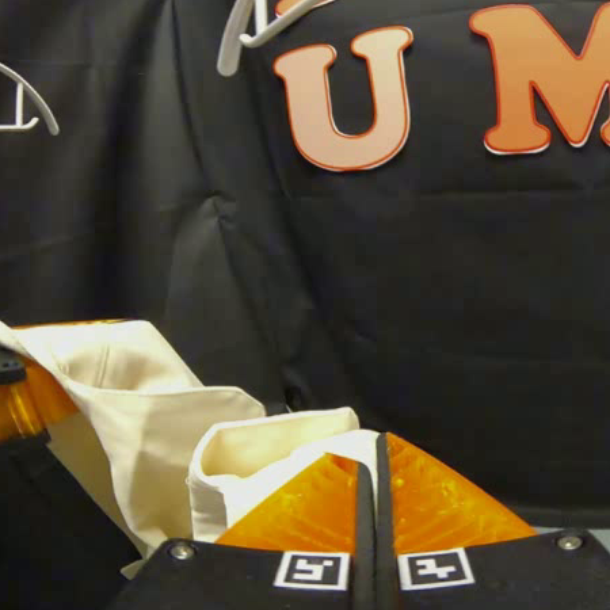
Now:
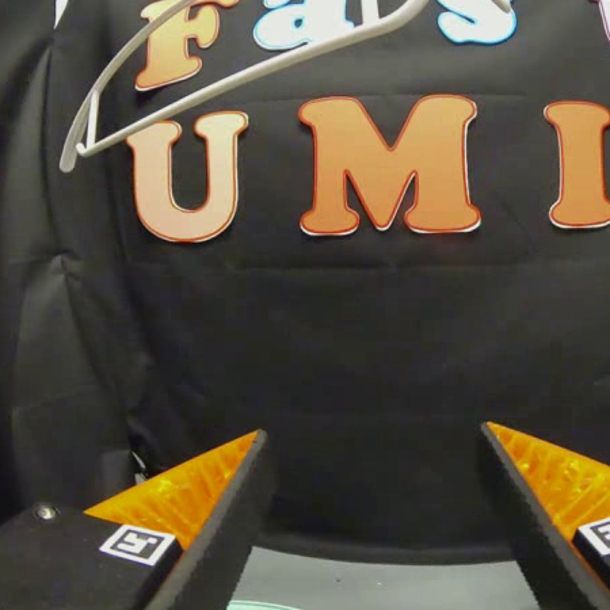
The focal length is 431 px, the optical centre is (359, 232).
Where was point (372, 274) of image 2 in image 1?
[566, 197]
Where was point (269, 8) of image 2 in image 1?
out of view
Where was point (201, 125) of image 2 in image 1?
[358, 45]
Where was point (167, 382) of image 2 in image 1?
[335, 327]
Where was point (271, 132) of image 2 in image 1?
[439, 46]
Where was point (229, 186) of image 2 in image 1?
[399, 106]
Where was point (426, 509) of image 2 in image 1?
[595, 465]
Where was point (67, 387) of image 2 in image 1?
[222, 337]
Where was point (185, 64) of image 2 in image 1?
out of view
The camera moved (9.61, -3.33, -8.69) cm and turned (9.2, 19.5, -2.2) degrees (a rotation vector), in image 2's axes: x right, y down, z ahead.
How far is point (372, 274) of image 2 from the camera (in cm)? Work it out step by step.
Same point in image 1: (566, 197)
Lens distortion: too large to triangulate
Depth: about 90.9 cm
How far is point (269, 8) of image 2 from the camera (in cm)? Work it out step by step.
Same point in image 1: out of view, so can't triangulate
Depth: about 93.9 cm
